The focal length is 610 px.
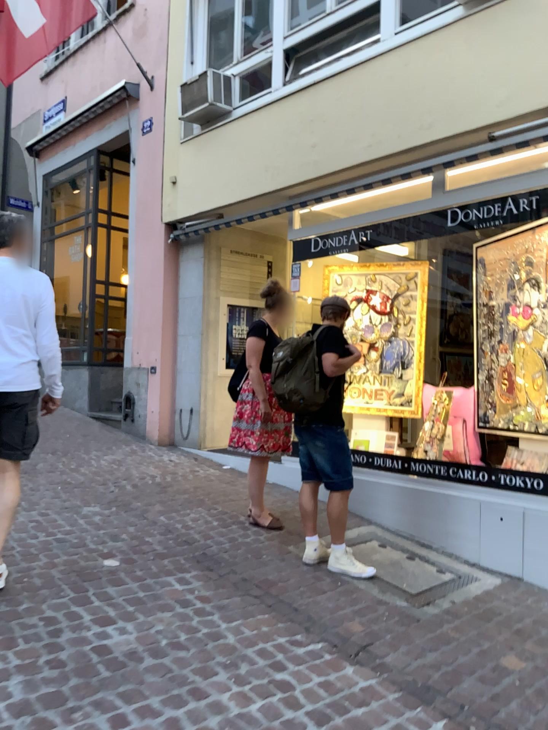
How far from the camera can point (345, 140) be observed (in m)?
4.72

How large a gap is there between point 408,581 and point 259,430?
137 centimetres

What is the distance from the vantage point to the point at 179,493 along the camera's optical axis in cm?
477

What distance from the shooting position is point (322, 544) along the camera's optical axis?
3828 millimetres

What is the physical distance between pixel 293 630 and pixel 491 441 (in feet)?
7.93

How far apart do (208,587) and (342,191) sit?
123 inches

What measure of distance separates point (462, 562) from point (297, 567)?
1.17 metres

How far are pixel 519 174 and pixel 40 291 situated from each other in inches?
123

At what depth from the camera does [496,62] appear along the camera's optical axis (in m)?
3.86

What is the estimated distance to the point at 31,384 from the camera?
9.82ft

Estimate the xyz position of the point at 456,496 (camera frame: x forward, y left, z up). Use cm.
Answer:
(413, -125, -95)

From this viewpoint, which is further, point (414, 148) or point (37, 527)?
point (414, 148)

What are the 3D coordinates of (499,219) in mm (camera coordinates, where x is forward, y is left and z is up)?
(4102, -1526, 927)

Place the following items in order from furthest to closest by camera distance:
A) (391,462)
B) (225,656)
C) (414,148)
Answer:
1. (391,462)
2. (414,148)
3. (225,656)

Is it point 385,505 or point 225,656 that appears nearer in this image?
point 225,656

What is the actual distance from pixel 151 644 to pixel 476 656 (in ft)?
4.94

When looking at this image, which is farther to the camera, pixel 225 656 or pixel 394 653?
pixel 394 653

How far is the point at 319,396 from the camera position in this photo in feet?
12.1

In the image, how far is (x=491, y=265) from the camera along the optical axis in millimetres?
4605

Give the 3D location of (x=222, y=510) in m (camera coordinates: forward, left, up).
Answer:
(4.48, 0.37, -1.13)

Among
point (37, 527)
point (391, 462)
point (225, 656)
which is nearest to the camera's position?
point (225, 656)

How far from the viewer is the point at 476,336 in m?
4.73

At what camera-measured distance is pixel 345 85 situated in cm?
470
